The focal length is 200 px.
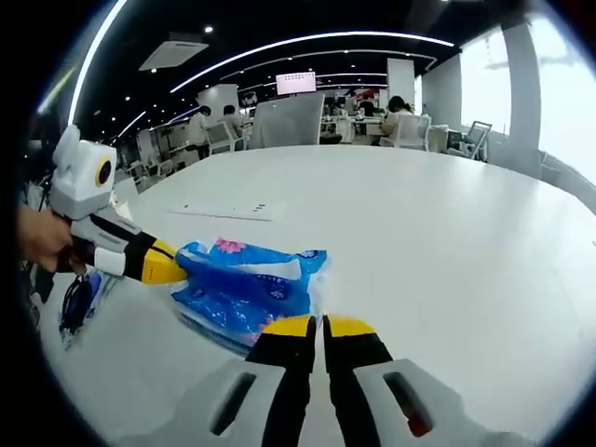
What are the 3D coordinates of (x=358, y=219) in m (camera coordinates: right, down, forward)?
(0.069, -0.011, 0.289)

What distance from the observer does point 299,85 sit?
249.8cm

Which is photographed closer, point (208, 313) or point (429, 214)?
point (208, 313)

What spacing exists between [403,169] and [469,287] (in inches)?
16.14

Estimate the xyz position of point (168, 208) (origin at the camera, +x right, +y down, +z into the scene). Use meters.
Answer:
(-0.354, -0.046, 0.387)

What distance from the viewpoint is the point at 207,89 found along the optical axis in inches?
144.06

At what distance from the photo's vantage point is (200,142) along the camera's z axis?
9.275ft

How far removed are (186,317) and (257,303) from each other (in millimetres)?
91

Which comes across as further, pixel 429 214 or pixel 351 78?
pixel 351 78

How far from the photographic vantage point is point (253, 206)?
13.70 inches

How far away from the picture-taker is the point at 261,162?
63.2 cm

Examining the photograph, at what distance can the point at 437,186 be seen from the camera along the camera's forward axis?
39.3 cm

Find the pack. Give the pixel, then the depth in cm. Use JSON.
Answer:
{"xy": [247, 284], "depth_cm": 14.0}

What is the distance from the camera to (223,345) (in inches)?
5.20

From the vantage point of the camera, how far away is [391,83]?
3.401 meters

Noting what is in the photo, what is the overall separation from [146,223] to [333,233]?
0.417 meters

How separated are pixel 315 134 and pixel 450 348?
904mm

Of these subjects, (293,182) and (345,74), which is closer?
(293,182)
